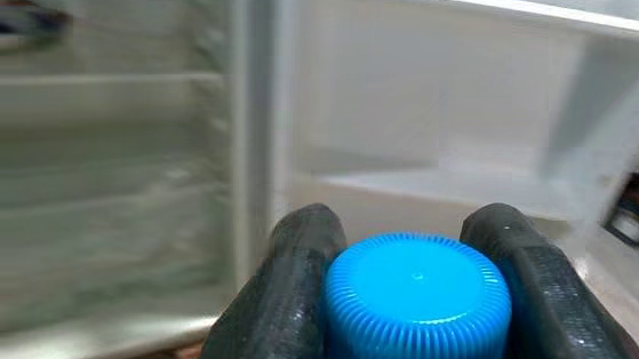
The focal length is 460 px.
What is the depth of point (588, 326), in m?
0.06
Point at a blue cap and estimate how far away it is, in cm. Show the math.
Location: (417, 304)
Edge pixels: (328, 328), (506, 328)
Span in pixels = 506 - 328 = 178 px
Actual span ≈ 2.6 cm
Depth = focal length · actual span / span in pixels = 460 · 2.6 / 178 = 6.7 cm
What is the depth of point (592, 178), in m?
0.49
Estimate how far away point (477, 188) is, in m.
0.52
